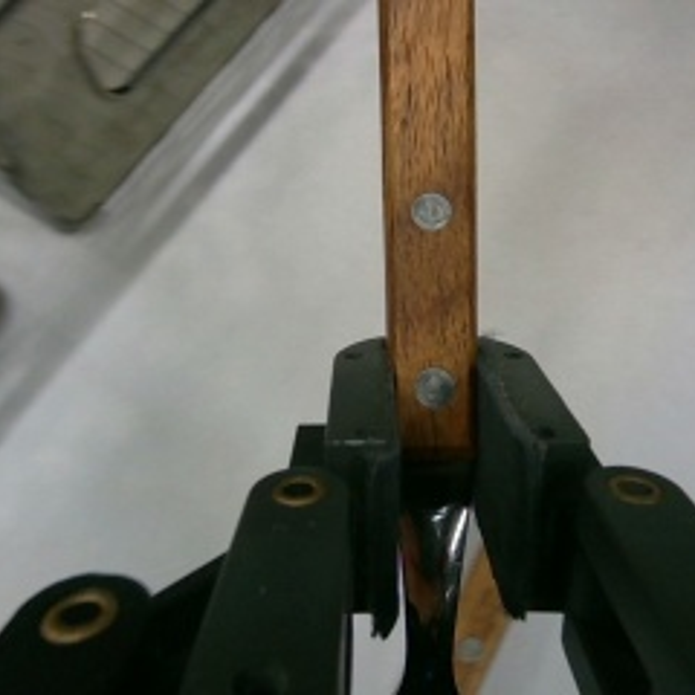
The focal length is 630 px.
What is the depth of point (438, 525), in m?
0.089
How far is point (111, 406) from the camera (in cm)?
18.9
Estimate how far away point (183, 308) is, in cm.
19.9
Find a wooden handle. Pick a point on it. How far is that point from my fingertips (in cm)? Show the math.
Where the fingertips would meet: pixel (429, 389), depth ≈ 11.4 cm
Wooden handle: pixel (447, 166), depth ≈ 8.1 cm
Ahead = object depth - fingertip depth = 8.1 - 11.4 = -3.3 cm
Right of the fingertips ≈ 0.0 cm
Down from the fingertips ≈ -3.1 cm
Straight-line distance = √(ahead² + right² + down²) = √((-3.3)² + 0.0² + (-3.1)²) = 4.5 cm
